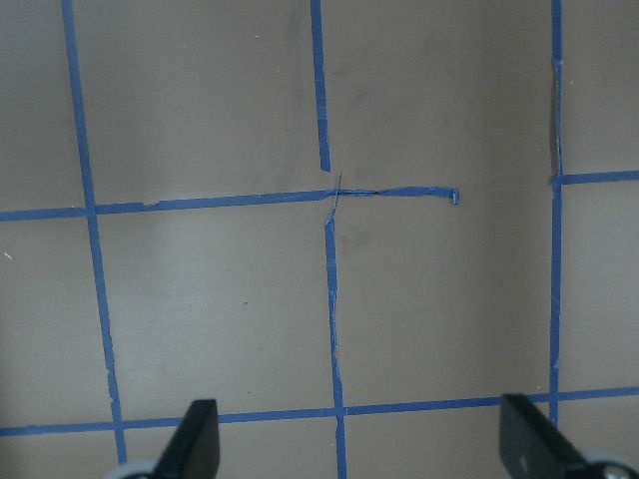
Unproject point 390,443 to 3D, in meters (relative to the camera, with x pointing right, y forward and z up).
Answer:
(0.078, 0.517, -0.226)

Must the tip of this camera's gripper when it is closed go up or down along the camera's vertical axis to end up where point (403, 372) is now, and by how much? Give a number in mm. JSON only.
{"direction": "down", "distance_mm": 86}

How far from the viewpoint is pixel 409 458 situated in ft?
1.705

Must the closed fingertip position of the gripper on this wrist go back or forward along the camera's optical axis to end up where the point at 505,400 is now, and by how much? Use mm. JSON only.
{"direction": "back", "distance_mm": 19}

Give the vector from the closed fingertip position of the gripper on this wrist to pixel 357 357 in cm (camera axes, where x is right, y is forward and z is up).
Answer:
(2.8, 34.3, -6.9)

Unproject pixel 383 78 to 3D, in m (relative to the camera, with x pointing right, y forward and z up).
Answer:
(0.063, 0.464, 0.163)

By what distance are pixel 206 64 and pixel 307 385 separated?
0.352 m

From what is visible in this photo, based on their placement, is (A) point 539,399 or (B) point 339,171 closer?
(B) point 339,171

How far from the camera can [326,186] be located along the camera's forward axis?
1.570 feet

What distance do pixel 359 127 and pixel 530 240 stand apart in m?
0.215

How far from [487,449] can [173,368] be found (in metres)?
0.360

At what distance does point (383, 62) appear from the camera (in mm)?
462

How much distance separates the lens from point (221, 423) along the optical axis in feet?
1.682

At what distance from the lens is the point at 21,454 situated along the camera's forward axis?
515 millimetres

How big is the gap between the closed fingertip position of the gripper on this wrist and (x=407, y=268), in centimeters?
34.1

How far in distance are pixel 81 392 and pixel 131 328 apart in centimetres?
9.3

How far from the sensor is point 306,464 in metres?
0.520

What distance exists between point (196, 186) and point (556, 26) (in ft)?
1.298

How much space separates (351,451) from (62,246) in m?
0.384

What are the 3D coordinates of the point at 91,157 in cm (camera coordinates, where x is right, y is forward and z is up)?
(-23.4, 47.3, 8.6)

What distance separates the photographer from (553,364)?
506mm

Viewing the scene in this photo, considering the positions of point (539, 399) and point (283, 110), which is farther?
point (539, 399)

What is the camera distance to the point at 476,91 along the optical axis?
46.6cm

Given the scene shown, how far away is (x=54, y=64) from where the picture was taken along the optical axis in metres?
0.460
